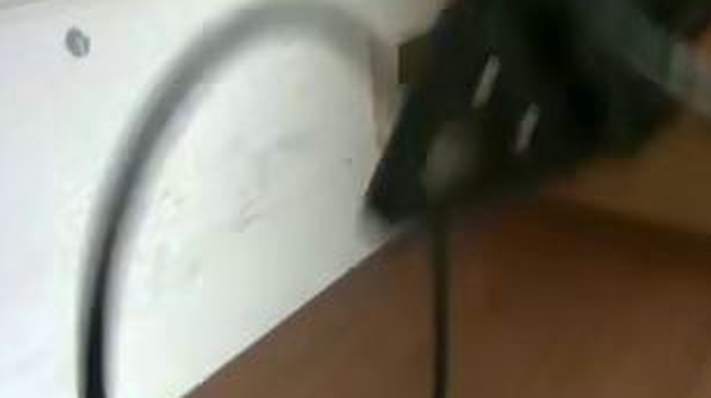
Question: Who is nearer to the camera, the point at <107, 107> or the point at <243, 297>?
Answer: The point at <107, 107> is closer.

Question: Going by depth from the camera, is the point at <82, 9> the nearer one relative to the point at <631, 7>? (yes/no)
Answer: no

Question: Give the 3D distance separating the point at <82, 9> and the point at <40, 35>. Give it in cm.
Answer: Best guess: 3.7cm.

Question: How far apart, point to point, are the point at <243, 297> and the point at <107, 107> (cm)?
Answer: They're about 24.0cm apart.

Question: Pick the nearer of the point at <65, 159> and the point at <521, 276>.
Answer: The point at <65, 159> is in front.

